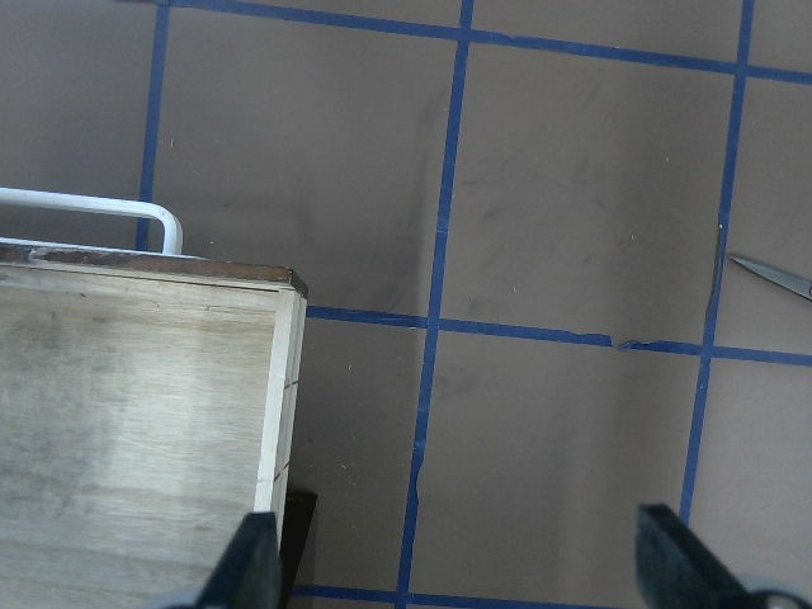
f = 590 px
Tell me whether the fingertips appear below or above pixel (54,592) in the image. above
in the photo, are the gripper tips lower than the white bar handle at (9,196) yes
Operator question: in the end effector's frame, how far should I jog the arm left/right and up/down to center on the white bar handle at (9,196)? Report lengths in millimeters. 246 to the left; 103 up
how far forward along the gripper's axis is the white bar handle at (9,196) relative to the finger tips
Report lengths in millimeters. 189
